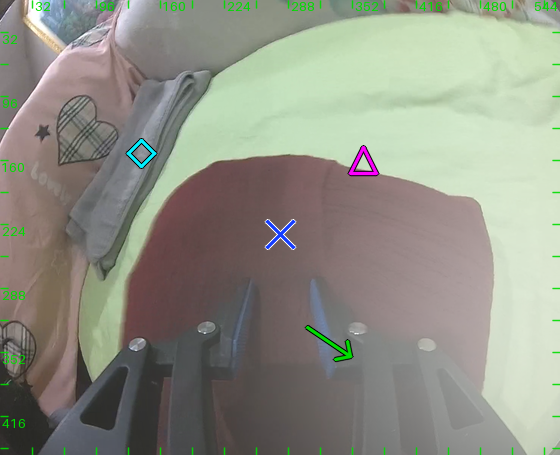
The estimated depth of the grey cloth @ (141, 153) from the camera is 39.8 cm.
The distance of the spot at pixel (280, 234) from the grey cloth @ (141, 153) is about 41.4 cm.
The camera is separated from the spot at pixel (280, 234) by 13.2 cm.
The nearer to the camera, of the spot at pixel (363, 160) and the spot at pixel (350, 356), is the spot at pixel (350, 356).
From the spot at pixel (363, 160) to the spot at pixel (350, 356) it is 14.4 cm.
